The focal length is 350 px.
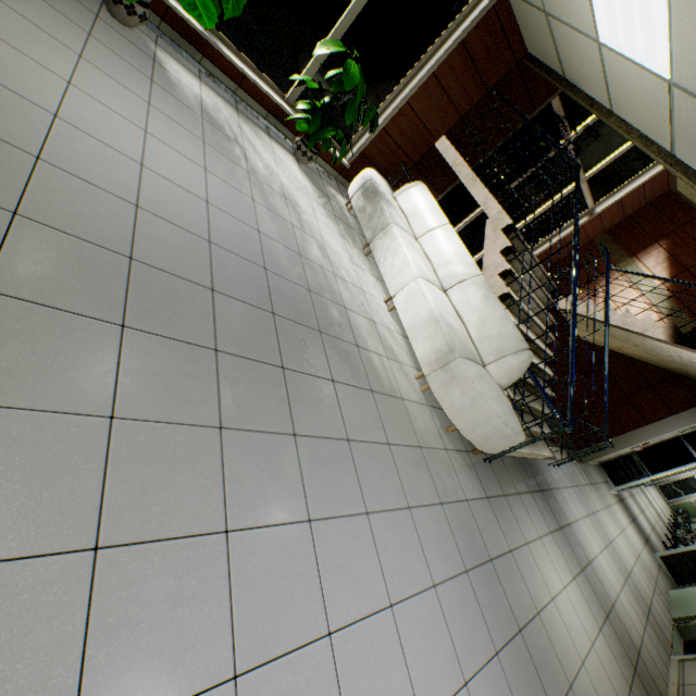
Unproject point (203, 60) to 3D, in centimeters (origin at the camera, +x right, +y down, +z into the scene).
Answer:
(-184, -367, 444)

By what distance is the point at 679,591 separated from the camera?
23.7ft

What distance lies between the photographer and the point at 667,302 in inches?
320

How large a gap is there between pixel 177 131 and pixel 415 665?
4.36 meters

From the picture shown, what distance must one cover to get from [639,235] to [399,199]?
7310 mm

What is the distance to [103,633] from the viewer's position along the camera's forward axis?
3.68 feet

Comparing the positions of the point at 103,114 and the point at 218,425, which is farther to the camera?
the point at 103,114

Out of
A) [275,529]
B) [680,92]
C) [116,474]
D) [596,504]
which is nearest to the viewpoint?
[116,474]

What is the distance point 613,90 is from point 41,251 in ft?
18.2

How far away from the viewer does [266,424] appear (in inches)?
81.4

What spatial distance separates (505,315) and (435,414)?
1.49 metres

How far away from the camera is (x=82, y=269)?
1753mm

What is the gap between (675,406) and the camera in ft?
25.0

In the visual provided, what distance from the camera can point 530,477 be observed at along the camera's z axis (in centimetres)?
502

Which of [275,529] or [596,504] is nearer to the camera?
[275,529]

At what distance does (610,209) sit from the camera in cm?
872

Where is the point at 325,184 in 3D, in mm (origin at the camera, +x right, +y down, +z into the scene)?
(-358, -2629, 5590)

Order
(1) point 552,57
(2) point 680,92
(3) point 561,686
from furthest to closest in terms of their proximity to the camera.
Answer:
(1) point 552,57
(2) point 680,92
(3) point 561,686

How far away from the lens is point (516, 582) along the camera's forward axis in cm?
315

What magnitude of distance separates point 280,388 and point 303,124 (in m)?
4.10

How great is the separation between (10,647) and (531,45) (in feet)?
24.6

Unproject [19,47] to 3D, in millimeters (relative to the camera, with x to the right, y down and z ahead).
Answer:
(-2156, -1971, 2281)
